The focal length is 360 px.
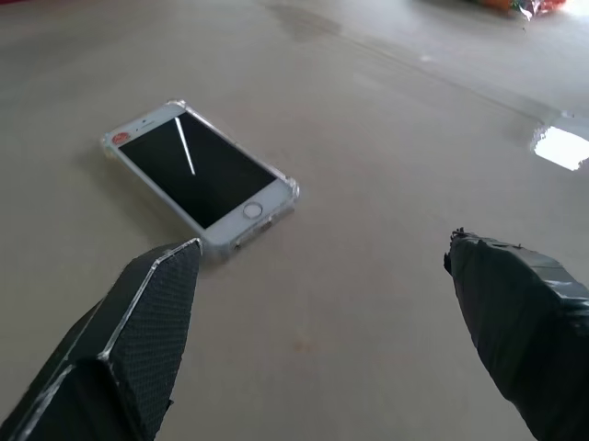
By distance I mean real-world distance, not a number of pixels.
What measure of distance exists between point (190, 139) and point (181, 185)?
0.039 meters

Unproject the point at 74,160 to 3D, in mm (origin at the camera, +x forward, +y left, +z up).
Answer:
(226, 135, 38)

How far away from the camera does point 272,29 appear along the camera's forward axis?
32.2 centimetres

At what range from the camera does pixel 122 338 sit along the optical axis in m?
0.060

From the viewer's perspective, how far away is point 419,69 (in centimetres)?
28.0

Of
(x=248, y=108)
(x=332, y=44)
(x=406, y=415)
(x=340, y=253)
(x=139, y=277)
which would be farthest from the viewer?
(x=332, y=44)

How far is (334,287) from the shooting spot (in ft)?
0.543

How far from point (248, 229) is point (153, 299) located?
0.117 meters

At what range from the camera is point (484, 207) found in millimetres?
193

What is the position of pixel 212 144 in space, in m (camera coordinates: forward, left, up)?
(0.224, 0.048, 0.047)

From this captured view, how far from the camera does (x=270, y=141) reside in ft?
0.763

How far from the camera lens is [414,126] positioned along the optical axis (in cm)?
23.8

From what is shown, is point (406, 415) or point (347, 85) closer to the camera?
point (406, 415)

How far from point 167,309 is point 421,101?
237mm

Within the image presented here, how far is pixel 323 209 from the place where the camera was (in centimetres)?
19.7

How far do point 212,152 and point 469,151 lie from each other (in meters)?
0.158

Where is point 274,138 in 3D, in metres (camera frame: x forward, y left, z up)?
(0.234, 0.010, 0.053)

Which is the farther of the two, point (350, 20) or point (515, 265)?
point (350, 20)

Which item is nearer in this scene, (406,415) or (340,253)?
(406,415)

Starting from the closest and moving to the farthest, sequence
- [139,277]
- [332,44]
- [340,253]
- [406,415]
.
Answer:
[139,277] → [406,415] → [340,253] → [332,44]

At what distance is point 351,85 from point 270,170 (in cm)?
10.7

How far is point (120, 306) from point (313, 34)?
314 mm

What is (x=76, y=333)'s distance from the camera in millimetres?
60
